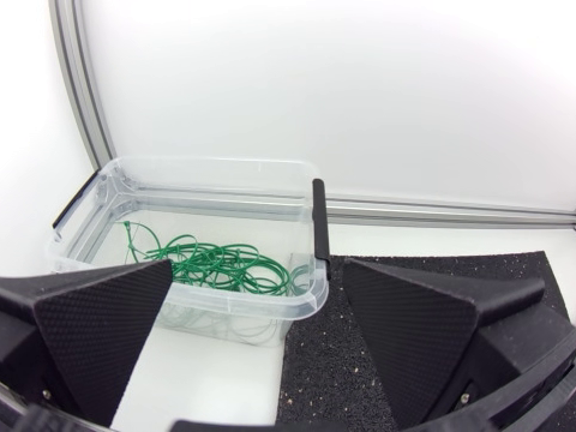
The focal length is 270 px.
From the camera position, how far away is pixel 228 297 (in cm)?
19.0

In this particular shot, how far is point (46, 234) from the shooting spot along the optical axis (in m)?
0.312

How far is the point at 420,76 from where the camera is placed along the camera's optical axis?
1.133 feet

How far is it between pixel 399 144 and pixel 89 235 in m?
0.514

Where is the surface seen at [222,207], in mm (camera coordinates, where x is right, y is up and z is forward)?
(-119, 16, 486)

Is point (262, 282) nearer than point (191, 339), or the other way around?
point (191, 339)

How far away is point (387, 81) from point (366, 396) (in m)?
0.432

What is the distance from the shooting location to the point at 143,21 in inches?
11.48

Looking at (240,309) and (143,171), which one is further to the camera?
(143,171)

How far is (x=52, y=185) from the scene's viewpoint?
1.044ft

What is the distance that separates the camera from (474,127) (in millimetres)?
392

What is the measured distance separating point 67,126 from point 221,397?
1.582 ft

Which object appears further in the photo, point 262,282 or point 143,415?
point 262,282

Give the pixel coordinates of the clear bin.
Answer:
(214, 165)

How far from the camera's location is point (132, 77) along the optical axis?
0.357 metres

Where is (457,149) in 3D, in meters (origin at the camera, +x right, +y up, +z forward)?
(0.321, 0.115, 0.427)

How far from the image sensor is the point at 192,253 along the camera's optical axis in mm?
408

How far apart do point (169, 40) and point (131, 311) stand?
1.330 feet
